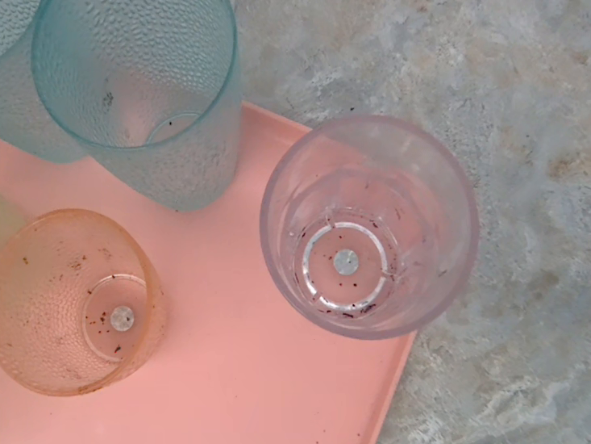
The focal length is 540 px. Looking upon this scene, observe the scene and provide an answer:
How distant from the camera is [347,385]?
286mm

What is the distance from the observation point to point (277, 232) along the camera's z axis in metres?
0.224

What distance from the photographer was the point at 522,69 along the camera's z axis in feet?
1.098

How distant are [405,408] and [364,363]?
0.101ft

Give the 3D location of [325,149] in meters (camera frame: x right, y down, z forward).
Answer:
(0.011, -0.027, 0.235)

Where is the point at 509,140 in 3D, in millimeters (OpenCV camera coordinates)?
(118, -41, 325)

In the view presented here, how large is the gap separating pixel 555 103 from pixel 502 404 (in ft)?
0.528

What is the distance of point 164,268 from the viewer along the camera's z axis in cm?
30.1

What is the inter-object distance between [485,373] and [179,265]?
0.174 metres

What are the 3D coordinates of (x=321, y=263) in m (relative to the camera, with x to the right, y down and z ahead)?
(0.012, 0.023, 0.299)

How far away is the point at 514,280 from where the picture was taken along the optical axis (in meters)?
0.305

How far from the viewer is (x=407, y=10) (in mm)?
344

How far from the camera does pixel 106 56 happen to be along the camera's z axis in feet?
0.796

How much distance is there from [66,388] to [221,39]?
14.9 cm

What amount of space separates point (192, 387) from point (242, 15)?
0.689 feet

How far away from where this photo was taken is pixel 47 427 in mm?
280

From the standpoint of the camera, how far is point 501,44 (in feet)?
1.111

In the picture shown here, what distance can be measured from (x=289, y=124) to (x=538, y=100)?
143 millimetres

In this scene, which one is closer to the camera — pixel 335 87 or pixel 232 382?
pixel 232 382
